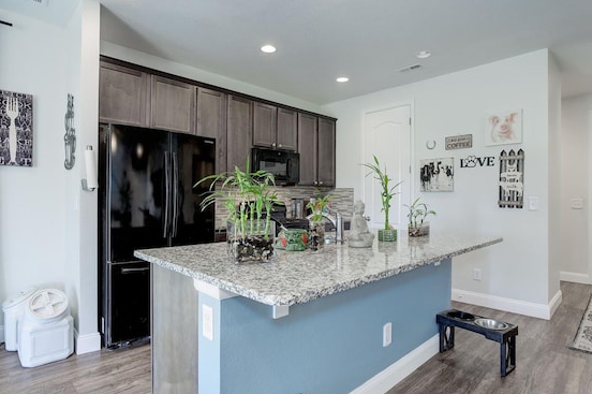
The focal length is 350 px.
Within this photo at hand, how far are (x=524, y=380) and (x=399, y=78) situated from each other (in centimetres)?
336

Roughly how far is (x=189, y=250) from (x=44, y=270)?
6.66 feet

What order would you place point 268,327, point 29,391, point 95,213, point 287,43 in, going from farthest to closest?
point 287,43 → point 95,213 → point 29,391 → point 268,327

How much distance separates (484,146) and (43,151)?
4305 mm

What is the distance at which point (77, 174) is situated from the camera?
270cm

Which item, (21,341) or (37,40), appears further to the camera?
(37,40)

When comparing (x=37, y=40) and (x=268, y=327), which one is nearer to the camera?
(x=268, y=327)

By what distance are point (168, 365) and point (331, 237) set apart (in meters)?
1.22

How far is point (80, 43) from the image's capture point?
2632 millimetres

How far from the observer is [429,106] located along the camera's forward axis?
4242 millimetres

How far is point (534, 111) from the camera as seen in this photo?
3437mm

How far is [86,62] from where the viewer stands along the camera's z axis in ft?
8.68

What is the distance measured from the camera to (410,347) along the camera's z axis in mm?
2279

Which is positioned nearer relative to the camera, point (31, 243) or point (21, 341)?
point (21, 341)

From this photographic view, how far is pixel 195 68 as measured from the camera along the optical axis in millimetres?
3969

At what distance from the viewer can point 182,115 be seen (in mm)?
3586

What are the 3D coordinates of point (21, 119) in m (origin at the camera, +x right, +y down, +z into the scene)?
(-2.27, -0.64, 2.95)

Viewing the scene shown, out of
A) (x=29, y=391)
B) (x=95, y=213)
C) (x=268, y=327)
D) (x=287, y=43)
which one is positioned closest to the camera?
(x=268, y=327)

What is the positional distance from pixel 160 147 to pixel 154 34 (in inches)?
41.7

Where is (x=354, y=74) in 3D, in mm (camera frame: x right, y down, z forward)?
(692, -1434, 4114)

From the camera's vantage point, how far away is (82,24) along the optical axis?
103 inches

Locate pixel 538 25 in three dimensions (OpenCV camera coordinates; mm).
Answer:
(2024, -1426, 2889)

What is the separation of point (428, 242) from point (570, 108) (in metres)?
4.29
